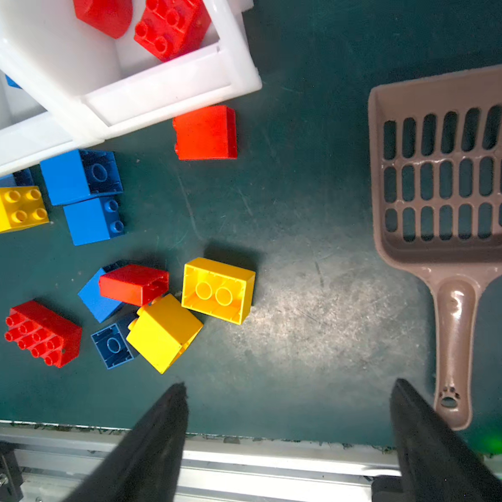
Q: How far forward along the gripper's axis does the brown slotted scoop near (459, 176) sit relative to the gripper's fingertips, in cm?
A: 10.7 centimetres
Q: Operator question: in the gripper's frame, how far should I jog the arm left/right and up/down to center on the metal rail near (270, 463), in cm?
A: 0.8 centimetres to the left, then 18.3 centimetres down
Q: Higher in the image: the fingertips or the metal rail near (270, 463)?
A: the fingertips
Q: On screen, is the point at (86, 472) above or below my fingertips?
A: below
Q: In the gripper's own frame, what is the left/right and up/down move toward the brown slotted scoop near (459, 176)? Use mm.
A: 109 millimetres to the right, then 39 millimetres up
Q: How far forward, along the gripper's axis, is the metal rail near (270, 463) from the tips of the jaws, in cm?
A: 7.4 centimetres
